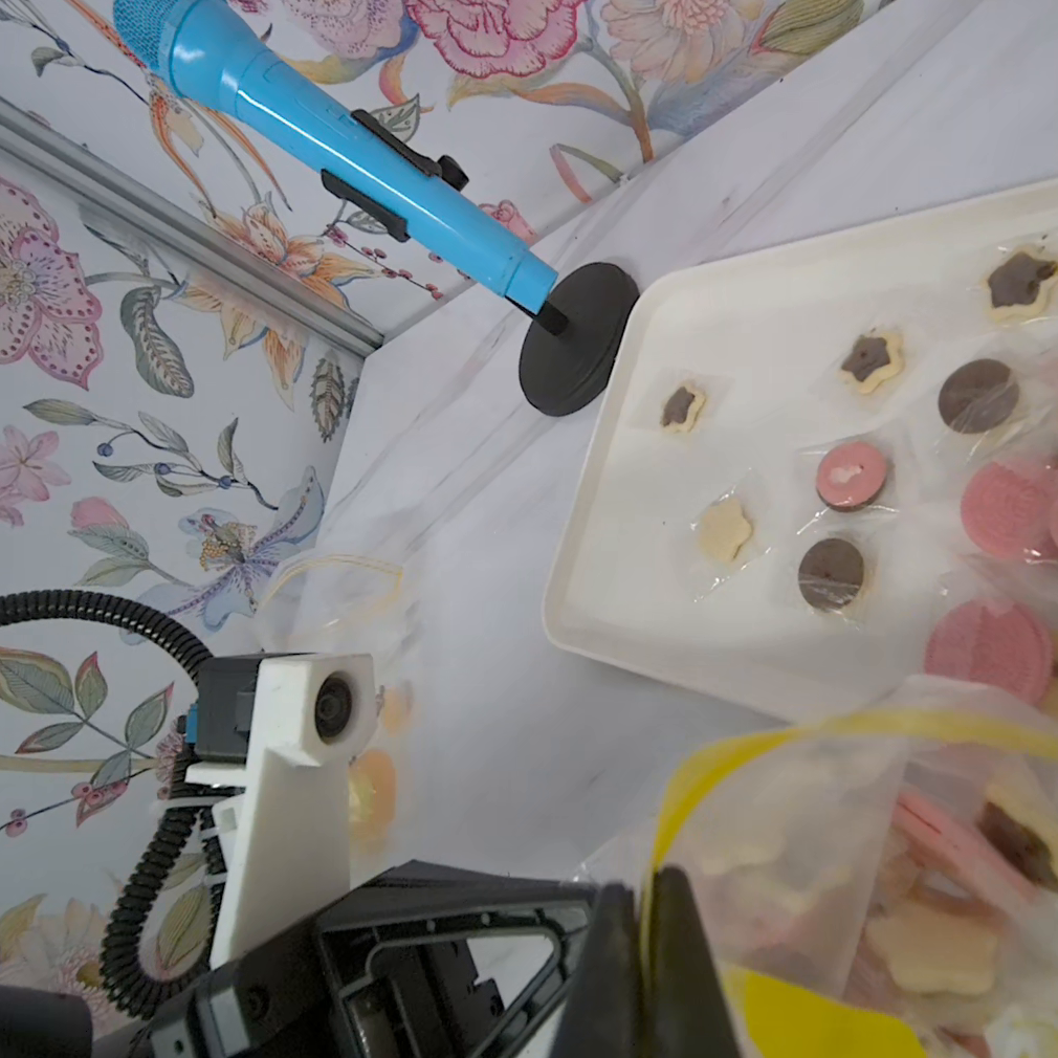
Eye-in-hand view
Input: Before I go further, how long is the black stand seen at x=578, y=326 in meters? Answer in JSON.
Output: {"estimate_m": 0.110}
Input: Work out how far the black stand seen at x=578, y=326 is from the camera's viewpoint. Give it in meters. Answer in JSON.
Output: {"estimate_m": 0.502}
